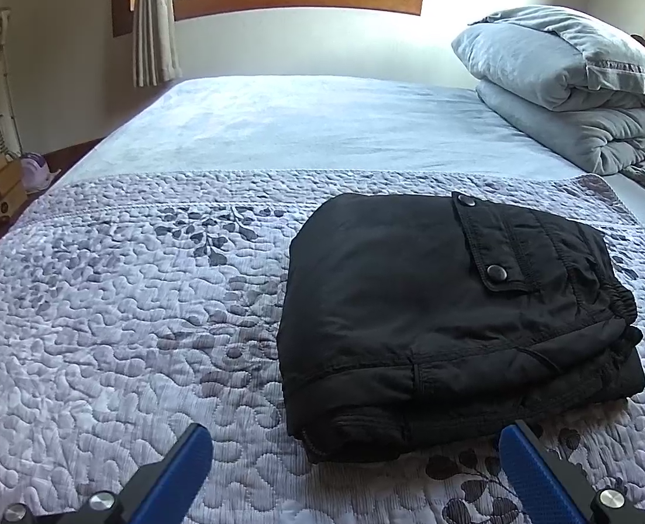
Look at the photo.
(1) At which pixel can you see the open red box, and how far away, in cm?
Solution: I can't tell, because I don't see any open red box.
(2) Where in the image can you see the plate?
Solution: I can't find the plate in this picture.
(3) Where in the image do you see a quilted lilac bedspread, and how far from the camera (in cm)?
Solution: [82, 333], 32 cm
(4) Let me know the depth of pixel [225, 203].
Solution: The depth is 52 cm.
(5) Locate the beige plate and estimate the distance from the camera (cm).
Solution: I don't see the beige plate anywhere in the frame.
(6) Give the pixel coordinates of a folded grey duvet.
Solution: [573, 82]
